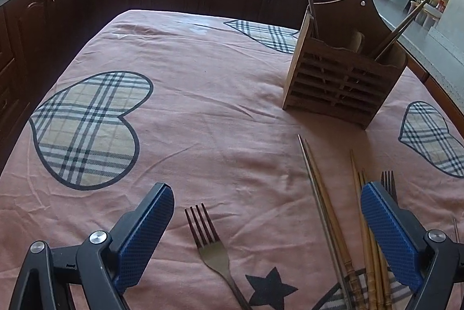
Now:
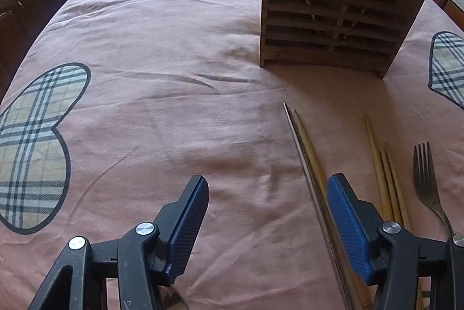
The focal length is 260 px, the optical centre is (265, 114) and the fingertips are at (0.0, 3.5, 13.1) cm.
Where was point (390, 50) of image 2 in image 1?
[372, 110]
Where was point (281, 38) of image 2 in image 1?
[302, 92]
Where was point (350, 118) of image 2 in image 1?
[340, 150]
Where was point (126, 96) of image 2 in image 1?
[186, 109]
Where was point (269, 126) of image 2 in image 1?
[288, 147]
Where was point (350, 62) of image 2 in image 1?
[344, 116]
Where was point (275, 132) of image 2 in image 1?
[291, 151]
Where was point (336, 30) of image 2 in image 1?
[338, 92]
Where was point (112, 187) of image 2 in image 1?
[177, 166]
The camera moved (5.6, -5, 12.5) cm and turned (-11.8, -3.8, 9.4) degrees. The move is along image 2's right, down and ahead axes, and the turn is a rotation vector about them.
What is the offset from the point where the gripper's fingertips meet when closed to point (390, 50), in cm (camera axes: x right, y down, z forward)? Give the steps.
Match in image 1: (372, 110)
Lens distortion: too large to triangulate
Depth by eye ~ 28.0 cm
Right of the camera ~ 15.0 cm
Down from the camera ~ -7.7 cm
Offset = (right, down, depth) - fingertips = (15.0, -7.7, 28.0) - (0.0, 3.5, 13.1) = (15.0, -11.2, 14.9) cm
Is that point where the fingertips would close? no
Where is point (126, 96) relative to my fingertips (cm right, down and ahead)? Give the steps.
Match in image 1: (186, 109)
Lens distortion: too large to triangulate
Depth by eye ~ 27.7 cm
Right of the camera ~ -16.5 cm
Down from the camera ~ -2.1 cm
Offset = (right, down, depth) - fingertips = (-16.5, -2.1, 27.7) - (0.0, 3.5, 13.1) = (-16.5, -5.6, 14.6) cm
Is that point where the fingertips would close? no
